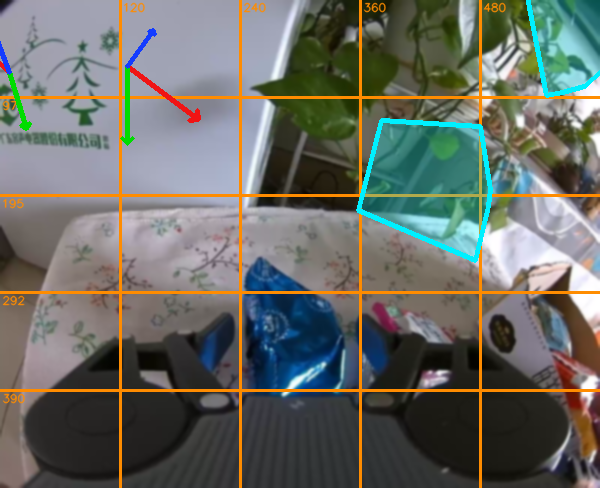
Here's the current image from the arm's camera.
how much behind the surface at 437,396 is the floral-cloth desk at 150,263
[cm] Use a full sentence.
How much farther the floral-cloth desk at 150,263 is than the surface at 437,396 from the camera: 15.0 cm.
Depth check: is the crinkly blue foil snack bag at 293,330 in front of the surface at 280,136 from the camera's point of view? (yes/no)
yes
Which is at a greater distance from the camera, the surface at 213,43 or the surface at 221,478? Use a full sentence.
Out of the surface at 213,43 and the surface at 221,478, the one further from the camera is the surface at 213,43.
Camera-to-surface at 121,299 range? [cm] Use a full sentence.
The camera is separated from the surface at 121,299 by 17.5 cm.
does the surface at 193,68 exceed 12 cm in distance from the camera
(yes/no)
yes
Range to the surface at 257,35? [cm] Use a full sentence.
The distance from the camera to the surface at 257,35 comes out to 15.6 cm.
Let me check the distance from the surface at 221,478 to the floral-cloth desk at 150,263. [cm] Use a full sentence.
The surface at 221,478 and the floral-cloth desk at 150,263 sit about 20.3 cm from each other.
